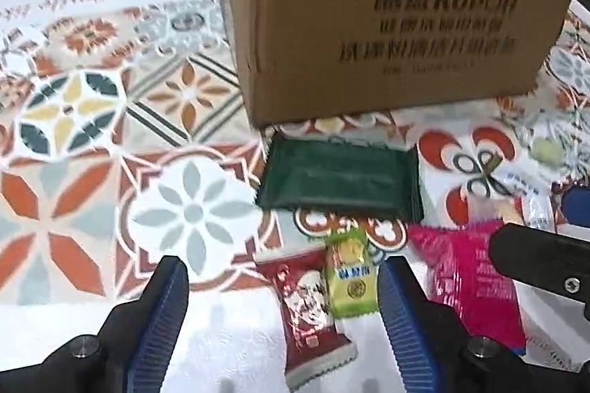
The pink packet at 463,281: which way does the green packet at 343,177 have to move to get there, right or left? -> right
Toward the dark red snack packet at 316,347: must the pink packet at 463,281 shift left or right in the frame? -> left
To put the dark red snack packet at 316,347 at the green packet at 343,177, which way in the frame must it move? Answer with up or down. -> up
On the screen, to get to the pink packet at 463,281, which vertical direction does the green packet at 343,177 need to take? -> down
